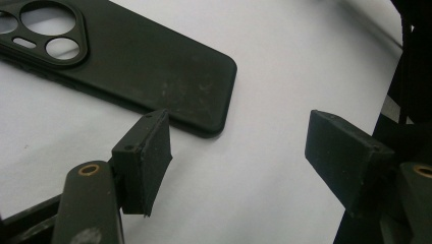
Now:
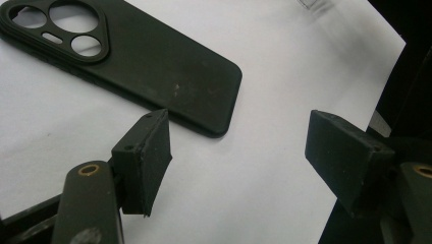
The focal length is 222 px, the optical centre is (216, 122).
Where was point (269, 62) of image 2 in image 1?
[266, 52]
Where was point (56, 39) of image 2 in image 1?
[29, 43]
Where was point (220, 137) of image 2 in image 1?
[216, 136]
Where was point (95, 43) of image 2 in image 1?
[73, 45]
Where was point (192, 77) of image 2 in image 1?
[181, 74]
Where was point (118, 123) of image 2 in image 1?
[103, 129]
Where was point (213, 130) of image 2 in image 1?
[207, 129]
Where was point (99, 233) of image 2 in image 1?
on the gripper
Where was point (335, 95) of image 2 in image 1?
[342, 81]
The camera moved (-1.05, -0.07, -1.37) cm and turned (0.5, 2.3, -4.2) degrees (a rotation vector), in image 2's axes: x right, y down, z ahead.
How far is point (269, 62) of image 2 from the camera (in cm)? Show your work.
In image 1: (266, 52)
Lens distortion: small
Without the rotation = (266, 52) rotated by (-0.5, -2.3, 4.2) degrees = (261, 58)
Parallax in x = 261 - 269 = -8 px, too small to triangulate
Depth by eye ≈ 24.2 cm
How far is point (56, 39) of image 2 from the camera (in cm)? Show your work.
In image 1: (29, 43)
Lens distortion: small
Without the rotation = (29, 43) rotated by (-0.5, -2.3, 4.2) degrees = (20, 28)
Parallax in x = 20 - 56 = -36 px
Pixels from centre = 20 - 216 = -196 px
Depth = (focal length · move right - pixels from centre · move ahead) / parallax = (222 · (-1.05) - (-196) · (-1.37)) / (-36) = (-233.1 - 268.52) / (-36) = -501.62 / (-36) = 13.9 cm
